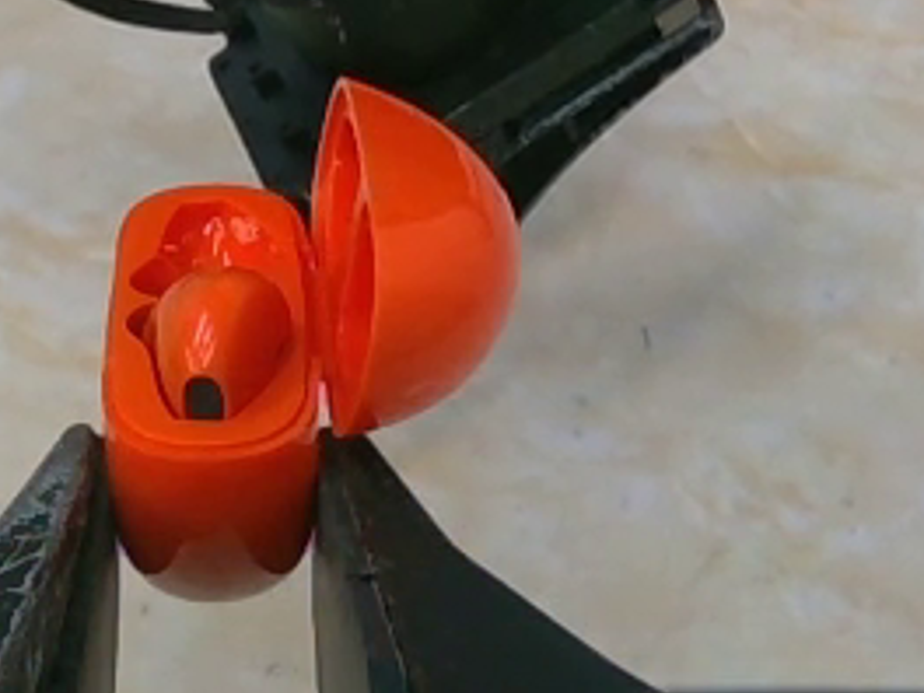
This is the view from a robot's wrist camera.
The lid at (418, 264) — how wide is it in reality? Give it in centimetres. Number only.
2.0
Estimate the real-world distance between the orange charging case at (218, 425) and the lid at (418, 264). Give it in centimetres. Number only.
2.3
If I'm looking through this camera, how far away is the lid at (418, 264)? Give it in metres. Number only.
0.121
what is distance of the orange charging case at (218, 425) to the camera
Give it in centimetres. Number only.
12.2
